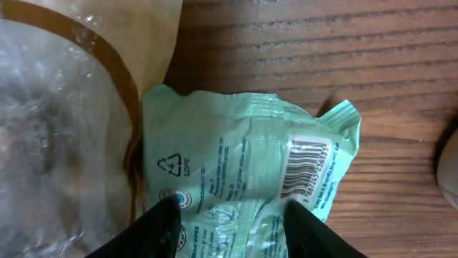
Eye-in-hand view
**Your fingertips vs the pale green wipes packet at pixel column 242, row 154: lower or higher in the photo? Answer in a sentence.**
The fingertips are lower in the photo.

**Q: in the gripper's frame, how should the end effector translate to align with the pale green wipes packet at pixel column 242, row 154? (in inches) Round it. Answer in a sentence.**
In the plane at right angles to the fingers, the tool must move to align with the pale green wipes packet by 0 in to the right and 1 in up.

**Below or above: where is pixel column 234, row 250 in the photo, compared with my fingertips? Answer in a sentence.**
Pixel column 234, row 250 appears below the fingertips in the photo.

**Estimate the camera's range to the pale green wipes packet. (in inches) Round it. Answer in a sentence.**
The distance between the lens and the pale green wipes packet is 3 in.

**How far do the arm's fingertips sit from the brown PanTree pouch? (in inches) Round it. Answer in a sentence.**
The distance separating the brown PanTree pouch from the fingertips is 3 in.

